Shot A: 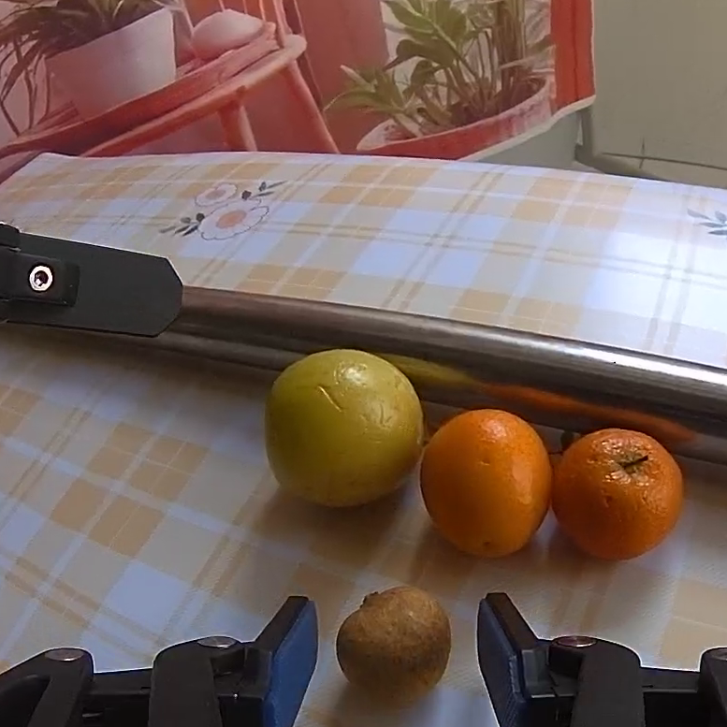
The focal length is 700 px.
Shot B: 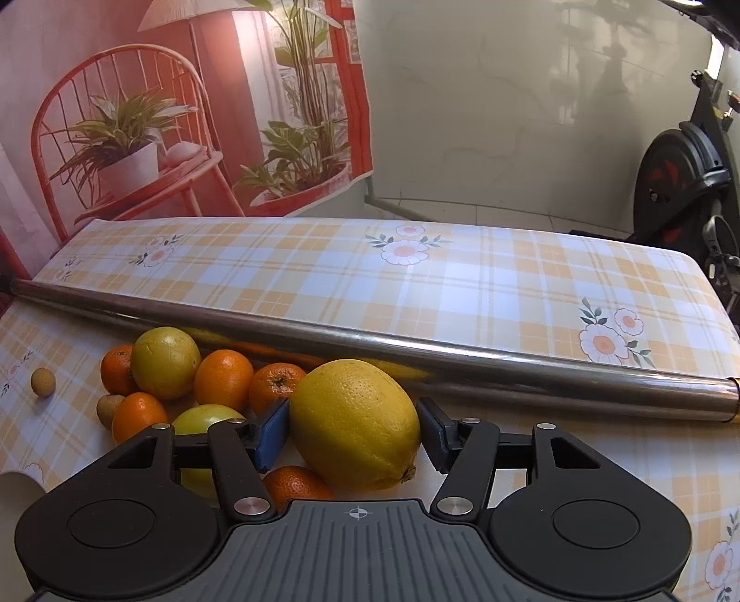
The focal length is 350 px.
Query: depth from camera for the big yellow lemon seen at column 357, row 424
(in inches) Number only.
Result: 4
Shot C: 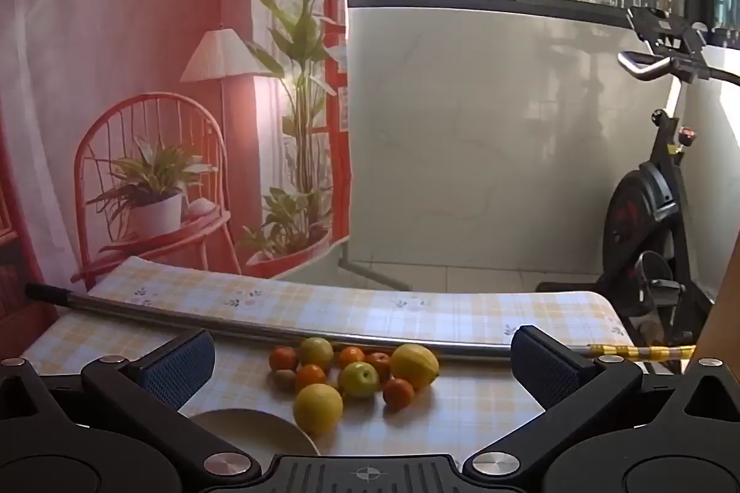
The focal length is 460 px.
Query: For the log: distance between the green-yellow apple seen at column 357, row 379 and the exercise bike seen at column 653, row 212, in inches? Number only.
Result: 42
